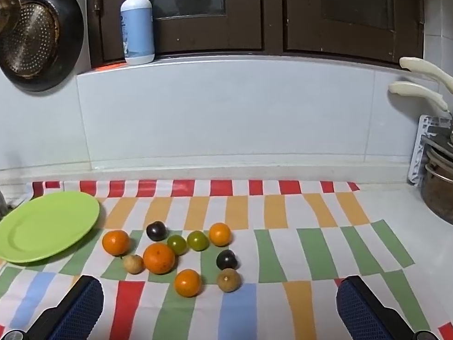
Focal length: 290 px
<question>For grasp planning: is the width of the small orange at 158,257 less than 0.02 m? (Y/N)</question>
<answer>N</answer>
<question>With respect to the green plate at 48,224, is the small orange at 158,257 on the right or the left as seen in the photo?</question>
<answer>Right</answer>
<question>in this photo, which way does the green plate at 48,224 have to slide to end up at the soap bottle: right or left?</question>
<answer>Right</answer>
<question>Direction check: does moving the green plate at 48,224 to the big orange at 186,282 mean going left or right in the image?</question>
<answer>Right</answer>
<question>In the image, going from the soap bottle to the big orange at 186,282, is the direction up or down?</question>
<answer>Down</answer>
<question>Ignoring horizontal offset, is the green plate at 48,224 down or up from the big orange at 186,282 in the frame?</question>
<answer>Up</answer>
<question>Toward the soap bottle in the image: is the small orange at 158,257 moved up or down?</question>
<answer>Up</answer>
